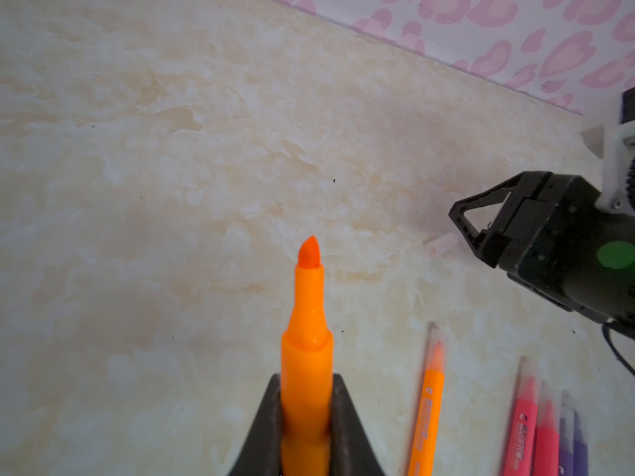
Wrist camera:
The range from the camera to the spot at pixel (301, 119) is 0.303 meters.
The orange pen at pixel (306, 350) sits 0.070 meters from the camera.
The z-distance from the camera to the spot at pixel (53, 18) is 0.244 meters.
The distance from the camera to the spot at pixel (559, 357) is 0.308 meters.
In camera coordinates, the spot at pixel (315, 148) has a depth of 0.295 meters.
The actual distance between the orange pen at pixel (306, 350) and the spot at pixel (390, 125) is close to 0.337 meters.
